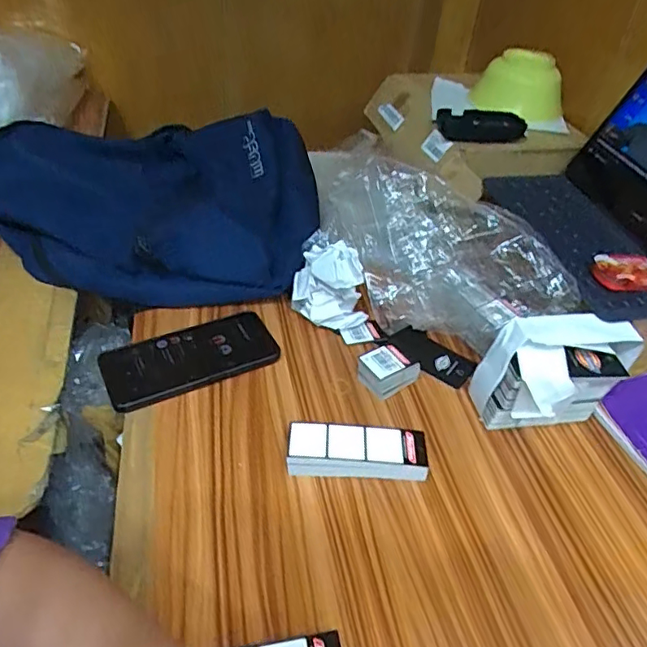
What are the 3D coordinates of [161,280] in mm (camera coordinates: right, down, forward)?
(-187, -49, 616)

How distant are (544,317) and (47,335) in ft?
1.668

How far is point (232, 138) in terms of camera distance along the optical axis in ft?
2.434

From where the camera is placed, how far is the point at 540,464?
1.673 feet

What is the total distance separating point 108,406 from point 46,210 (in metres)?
0.273

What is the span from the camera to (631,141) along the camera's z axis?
2.056 feet

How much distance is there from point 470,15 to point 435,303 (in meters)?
0.848

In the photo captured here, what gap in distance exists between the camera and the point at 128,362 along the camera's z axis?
53.4 centimetres

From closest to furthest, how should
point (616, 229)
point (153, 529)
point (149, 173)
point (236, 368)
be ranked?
point (153, 529) < point (236, 368) < point (616, 229) < point (149, 173)

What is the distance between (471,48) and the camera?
1114mm

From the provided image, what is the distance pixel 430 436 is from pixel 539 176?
392 millimetres

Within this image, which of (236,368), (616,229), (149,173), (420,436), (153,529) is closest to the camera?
(153,529)

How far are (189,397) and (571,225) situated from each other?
0.465 metres

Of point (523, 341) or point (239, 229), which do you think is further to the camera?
point (239, 229)

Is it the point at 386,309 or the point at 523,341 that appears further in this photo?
the point at 386,309

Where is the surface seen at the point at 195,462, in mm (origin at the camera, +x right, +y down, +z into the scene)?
(-112, 122, 467)

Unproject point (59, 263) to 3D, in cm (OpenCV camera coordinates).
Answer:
(-30.8, -7.0, 62.3)

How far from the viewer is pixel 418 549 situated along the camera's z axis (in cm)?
43.7

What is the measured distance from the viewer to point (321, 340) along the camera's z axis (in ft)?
1.975

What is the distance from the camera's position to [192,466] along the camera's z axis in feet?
1.521

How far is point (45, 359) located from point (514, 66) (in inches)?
27.70

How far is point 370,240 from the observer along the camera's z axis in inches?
24.58

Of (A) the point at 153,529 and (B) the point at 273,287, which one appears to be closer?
(A) the point at 153,529
